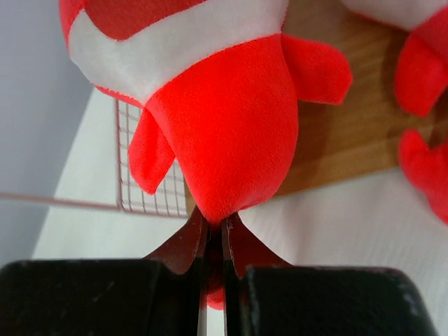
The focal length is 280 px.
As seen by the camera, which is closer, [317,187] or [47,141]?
[317,187]

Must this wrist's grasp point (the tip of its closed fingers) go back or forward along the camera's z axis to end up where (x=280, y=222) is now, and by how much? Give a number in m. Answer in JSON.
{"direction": "forward", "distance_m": 0.054}

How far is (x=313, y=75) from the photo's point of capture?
0.133 m

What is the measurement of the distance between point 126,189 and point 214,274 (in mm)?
215

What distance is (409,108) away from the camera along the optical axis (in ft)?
0.498

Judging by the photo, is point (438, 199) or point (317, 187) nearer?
point (438, 199)

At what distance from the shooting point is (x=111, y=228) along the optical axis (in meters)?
0.294

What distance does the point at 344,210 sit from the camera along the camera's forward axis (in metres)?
0.183

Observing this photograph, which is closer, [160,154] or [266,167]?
[266,167]

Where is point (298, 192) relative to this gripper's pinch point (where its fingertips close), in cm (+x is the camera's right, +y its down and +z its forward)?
(5.8, -0.4, 5.1)

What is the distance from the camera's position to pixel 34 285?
0.106 feet

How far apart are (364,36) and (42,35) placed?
0.388 metres

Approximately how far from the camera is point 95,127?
34.5 centimetres

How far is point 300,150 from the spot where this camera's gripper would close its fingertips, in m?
0.079

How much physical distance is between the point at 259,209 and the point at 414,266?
0.340ft

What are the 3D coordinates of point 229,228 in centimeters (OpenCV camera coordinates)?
(0.2, 2.2, 10.3)

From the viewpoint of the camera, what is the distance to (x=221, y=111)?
0.351 feet

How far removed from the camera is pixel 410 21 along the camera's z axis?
13.4cm

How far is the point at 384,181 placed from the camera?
0.174 metres

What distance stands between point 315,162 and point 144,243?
179 mm

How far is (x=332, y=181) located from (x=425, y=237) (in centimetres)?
6.0

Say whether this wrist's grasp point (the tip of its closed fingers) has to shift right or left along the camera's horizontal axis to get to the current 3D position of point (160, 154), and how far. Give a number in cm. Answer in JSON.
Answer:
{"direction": "left", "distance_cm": 2.9}

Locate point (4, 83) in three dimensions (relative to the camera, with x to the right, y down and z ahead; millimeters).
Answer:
(-276, -109, 342)

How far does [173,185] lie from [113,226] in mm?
91

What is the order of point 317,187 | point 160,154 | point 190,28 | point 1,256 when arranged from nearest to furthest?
point 190,28 → point 160,154 → point 317,187 → point 1,256

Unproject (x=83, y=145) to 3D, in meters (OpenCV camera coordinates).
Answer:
(-0.180, -0.032, 0.350)

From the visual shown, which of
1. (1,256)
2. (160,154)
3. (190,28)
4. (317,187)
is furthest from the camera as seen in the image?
(1,256)
